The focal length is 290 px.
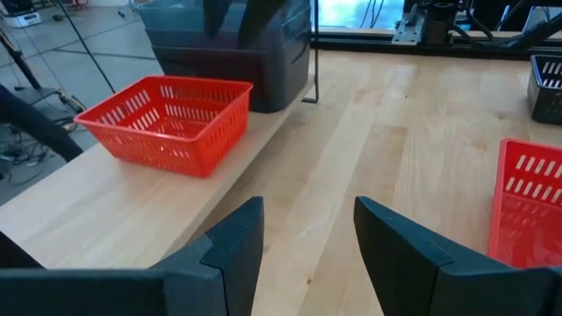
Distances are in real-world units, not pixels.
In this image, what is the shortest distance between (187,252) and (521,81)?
0.601m

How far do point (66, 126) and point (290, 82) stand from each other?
2716 mm

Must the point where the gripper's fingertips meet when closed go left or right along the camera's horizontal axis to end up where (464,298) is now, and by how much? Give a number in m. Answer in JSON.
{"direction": "right", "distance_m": 0.022}

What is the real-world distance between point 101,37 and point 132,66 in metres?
1.698

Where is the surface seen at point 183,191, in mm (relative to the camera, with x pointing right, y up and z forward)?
(-96, -30, 273)

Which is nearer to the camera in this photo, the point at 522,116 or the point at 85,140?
the point at 522,116

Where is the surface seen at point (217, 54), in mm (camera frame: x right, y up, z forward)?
(-79, 127, 338)

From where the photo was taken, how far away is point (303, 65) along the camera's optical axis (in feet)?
1.310

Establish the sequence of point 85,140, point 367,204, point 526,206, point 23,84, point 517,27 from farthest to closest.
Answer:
point 23,84 → point 85,140 → point 517,27 → point 526,206 → point 367,204

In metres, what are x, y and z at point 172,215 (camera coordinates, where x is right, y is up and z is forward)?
(-0.098, -0.048, 0.252)

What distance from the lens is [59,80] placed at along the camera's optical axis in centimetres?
320.2

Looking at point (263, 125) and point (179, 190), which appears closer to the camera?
point (179, 190)

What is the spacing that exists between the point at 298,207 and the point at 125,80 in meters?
3.311

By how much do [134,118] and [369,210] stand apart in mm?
345

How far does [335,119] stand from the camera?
434mm

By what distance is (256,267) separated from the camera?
0.092 m

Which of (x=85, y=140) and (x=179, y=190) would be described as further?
(x=85, y=140)

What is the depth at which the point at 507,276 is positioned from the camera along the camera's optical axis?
4.1 cm

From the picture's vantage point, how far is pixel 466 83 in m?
0.479

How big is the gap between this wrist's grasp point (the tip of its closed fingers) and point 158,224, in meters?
0.184

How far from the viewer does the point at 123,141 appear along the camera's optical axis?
11.44 inches

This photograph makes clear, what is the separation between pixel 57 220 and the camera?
10.26 inches

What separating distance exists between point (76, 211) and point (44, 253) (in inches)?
1.74

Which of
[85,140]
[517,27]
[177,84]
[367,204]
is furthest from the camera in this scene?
[85,140]

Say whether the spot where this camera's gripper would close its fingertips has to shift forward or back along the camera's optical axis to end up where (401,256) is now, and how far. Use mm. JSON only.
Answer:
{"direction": "back", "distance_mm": 39}

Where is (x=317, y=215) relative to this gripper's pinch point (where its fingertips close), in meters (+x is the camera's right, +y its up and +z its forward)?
(0.025, -0.037, 0.186)

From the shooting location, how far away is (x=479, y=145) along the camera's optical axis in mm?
354
